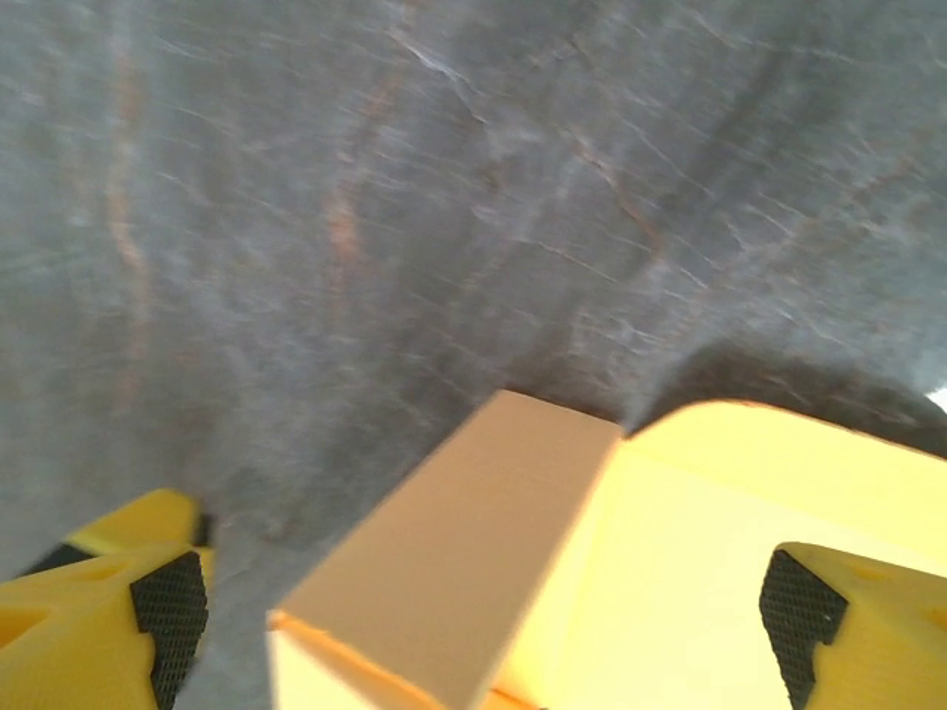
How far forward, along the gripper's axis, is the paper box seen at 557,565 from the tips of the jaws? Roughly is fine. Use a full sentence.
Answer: In the pointing direction, the distance still to close between the jaws and the paper box seen at 557,565 is 1 in.
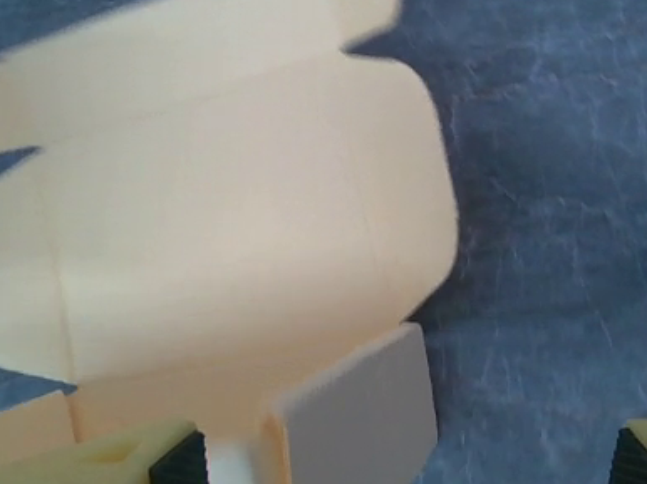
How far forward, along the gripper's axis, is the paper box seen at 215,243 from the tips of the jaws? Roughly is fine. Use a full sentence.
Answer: In the pointing direction, the distance still to close between the jaws and the paper box seen at 215,243 is 6 in.
